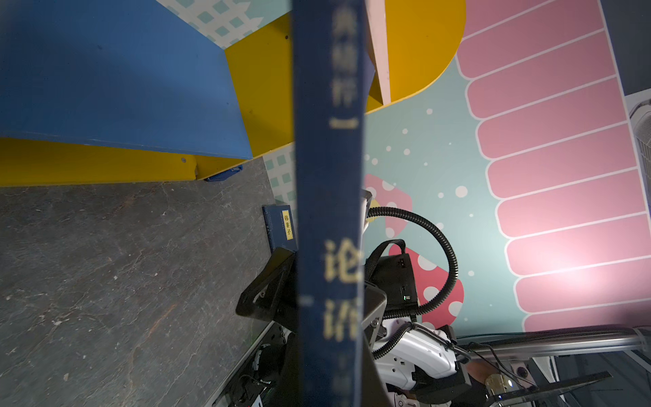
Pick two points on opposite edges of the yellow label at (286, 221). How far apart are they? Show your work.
Actual span ~ 9.3 cm
Edges: (285, 210), (290, 239)
Apparent span = sqrt((290 - 285)**2 + (239 - 210)**2) = 29 px
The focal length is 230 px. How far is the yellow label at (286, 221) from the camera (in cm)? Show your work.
Depth = focal length * actual span / apparent span = 230 * 9.3 / 29 = 73.8 cm
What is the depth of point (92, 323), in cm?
27.5
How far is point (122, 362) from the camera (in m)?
0.29
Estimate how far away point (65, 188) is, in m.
0.28
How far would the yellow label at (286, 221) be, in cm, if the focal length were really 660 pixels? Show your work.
Depth = focal length * actual span / apparent span = 660 * 9.3 / 29 = 211.7 cm
